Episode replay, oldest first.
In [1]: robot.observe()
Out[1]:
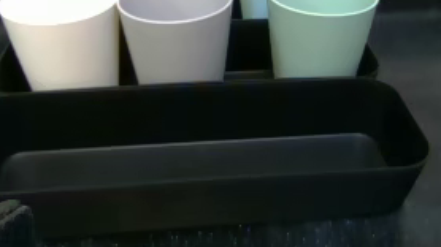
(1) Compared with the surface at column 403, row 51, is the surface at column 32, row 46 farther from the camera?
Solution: No
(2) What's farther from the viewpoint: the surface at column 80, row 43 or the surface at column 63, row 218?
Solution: The surface at column 80, row 43
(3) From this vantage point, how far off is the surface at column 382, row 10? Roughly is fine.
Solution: Around 49 cm
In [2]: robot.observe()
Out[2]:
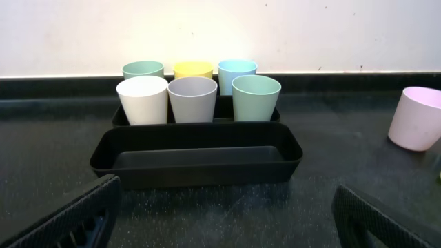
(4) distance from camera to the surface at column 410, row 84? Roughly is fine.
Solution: Around 53 cm
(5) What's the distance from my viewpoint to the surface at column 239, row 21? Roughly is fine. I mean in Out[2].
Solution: Around 43 cm
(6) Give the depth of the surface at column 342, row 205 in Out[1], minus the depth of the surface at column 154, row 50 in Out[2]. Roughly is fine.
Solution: -17 cm
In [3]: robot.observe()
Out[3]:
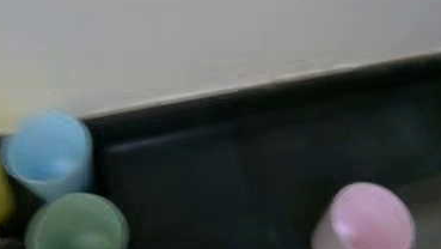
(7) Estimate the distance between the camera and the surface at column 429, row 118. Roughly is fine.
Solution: Around 56 cm
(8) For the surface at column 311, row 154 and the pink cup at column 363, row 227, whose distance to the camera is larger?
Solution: The surface at column 311, row 154
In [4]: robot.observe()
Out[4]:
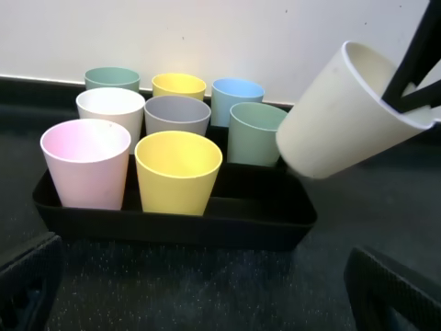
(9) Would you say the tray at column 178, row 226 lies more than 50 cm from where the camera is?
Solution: No
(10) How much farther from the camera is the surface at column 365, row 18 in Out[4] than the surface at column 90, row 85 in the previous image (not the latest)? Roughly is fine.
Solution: 8 cm
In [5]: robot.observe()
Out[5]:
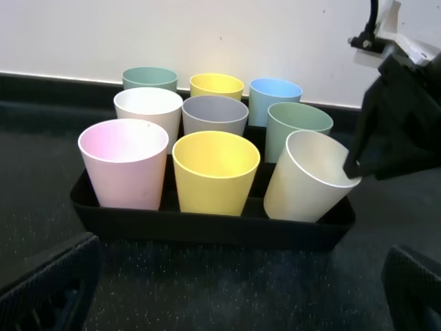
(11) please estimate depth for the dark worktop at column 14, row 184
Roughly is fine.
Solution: Around 33 cm
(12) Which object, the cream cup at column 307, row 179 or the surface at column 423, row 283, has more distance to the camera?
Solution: The cream cup at column 307, row 179
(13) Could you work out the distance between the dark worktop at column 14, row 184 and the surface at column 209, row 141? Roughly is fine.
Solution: Around 22 cm
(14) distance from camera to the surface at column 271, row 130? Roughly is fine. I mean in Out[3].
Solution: Around 49 cm
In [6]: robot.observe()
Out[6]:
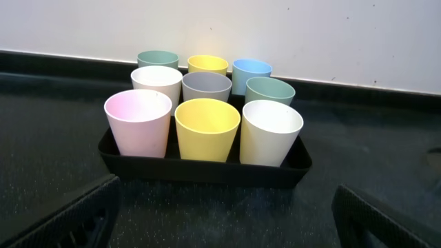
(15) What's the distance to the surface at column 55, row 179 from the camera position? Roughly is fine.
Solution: Around 26 cm
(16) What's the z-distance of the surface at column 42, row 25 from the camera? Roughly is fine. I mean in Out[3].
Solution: Around 29 cm
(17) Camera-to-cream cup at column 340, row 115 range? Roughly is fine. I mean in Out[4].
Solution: Around 19 cm
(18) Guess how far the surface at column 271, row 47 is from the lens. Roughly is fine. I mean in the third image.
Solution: Around 42 cm
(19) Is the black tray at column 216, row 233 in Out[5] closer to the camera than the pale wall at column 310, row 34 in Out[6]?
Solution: Yes
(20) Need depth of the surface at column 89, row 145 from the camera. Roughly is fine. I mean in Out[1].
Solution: Around 34 cm
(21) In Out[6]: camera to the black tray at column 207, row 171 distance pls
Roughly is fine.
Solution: Around 26 cm
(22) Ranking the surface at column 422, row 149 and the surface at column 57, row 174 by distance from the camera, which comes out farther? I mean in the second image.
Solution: The surface at column 422, row 149
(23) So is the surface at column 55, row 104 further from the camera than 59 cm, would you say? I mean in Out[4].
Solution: No
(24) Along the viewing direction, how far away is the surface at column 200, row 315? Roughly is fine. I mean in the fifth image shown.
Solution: Around 22 cm
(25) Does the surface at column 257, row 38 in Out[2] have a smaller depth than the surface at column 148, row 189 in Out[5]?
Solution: No
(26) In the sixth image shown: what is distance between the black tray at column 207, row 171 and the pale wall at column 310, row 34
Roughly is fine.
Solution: Around 35 cm
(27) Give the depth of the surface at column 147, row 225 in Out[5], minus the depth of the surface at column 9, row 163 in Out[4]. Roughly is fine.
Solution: -7 cm
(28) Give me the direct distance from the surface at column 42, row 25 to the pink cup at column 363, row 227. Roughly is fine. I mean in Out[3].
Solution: Around 35 cm
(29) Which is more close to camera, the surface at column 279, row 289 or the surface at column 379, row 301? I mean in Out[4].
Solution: The surface at column 379, row 301
